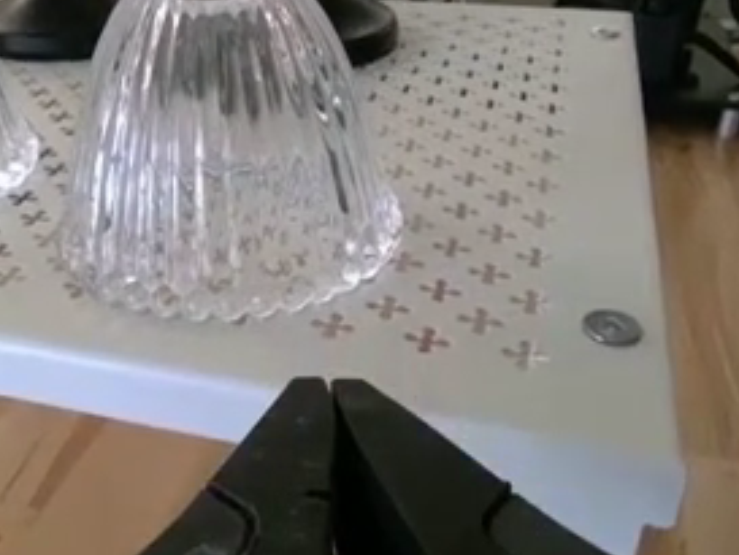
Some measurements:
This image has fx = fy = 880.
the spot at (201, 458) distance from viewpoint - 35.3 cm
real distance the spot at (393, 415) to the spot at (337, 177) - 8.3 cm
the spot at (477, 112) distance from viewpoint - 25.0 cm
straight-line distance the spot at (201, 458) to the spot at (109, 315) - 20.6 cm
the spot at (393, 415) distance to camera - 9.5 cm
